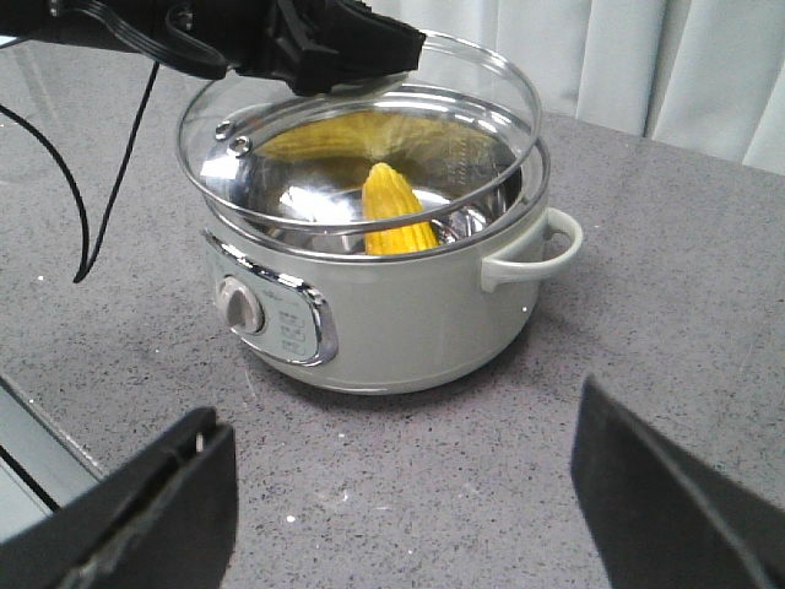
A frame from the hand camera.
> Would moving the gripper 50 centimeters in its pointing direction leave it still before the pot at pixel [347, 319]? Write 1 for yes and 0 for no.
0
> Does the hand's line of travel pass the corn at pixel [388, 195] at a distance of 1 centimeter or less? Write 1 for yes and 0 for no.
0
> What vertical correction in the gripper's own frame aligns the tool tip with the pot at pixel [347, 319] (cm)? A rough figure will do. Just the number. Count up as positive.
-7
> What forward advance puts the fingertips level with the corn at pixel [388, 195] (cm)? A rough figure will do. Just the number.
35
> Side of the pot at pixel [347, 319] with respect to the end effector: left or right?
left
